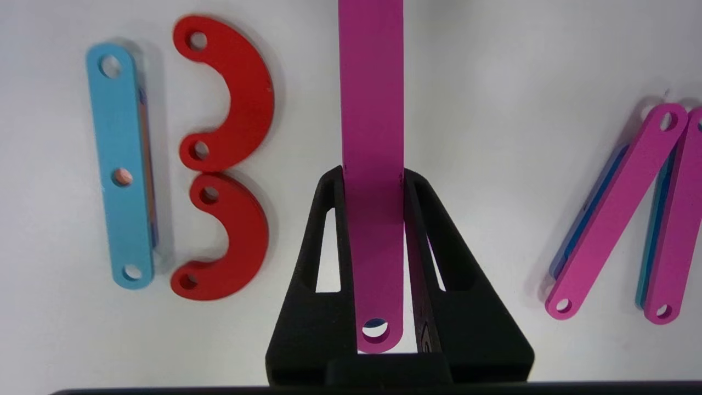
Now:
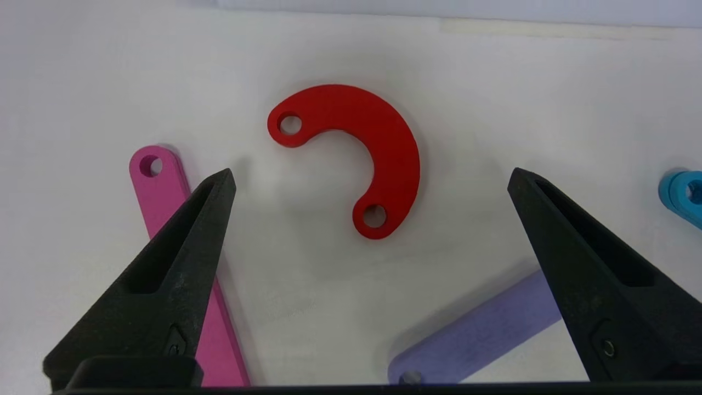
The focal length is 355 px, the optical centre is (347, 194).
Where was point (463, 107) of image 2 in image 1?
out of view
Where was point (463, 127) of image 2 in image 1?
out of view
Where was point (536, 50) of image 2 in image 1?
out of view
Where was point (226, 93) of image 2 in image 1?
out of view
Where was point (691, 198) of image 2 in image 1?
out of view
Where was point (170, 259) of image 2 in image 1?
on the gripper
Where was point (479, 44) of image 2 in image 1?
out of view
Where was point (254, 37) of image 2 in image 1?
out of view
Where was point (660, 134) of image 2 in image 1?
out of view
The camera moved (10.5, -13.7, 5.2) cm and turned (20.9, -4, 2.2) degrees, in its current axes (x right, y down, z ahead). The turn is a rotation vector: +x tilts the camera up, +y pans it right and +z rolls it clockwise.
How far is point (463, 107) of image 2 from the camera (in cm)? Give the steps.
Same point in image 1: out of view, so can't triangulate
Depth by eye: about 15.4 cm
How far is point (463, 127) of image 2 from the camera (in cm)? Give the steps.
Same point in image 1: out of view, so can't triangulate
Depth by eye: about 15.3 cm
